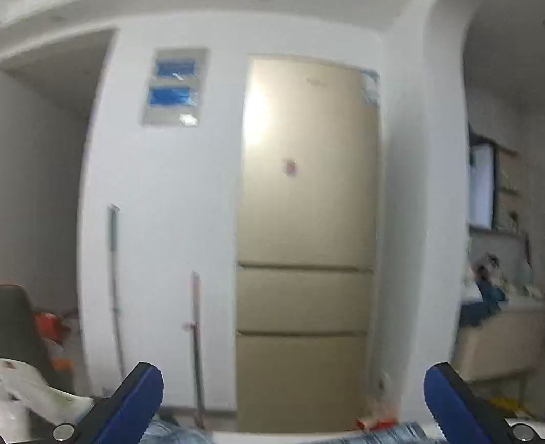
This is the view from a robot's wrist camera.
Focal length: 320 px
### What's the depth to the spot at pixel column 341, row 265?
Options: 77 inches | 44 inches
44 inches

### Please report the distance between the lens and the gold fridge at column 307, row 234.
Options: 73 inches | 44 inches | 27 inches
44 inches

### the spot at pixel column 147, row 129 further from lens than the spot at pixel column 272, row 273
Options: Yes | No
Yes

